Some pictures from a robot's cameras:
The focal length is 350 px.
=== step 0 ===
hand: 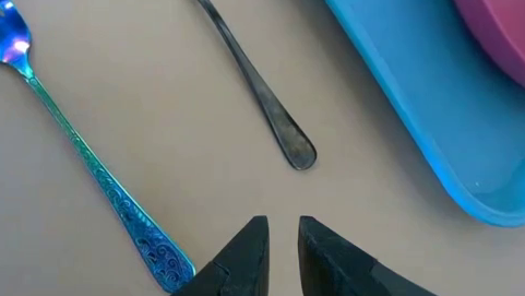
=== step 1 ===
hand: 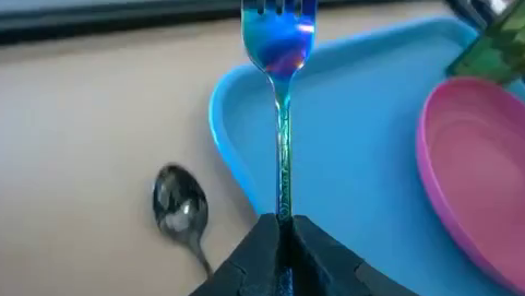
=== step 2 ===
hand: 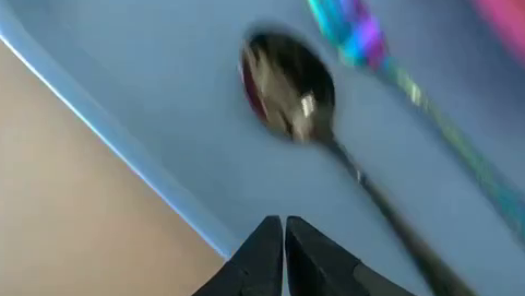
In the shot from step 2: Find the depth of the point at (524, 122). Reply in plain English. Close to 20.7cm.
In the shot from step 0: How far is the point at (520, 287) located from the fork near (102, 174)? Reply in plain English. That's roughly 32.1cm.
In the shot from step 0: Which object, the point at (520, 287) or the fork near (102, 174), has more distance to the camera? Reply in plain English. Probably the point at (520, 287).
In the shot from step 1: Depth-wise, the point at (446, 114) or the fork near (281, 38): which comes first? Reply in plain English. The fork near (281, 38), it seems.
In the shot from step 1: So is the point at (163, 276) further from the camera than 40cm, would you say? Nope.
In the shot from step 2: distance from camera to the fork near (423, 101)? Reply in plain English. The depth is 19.9cm.
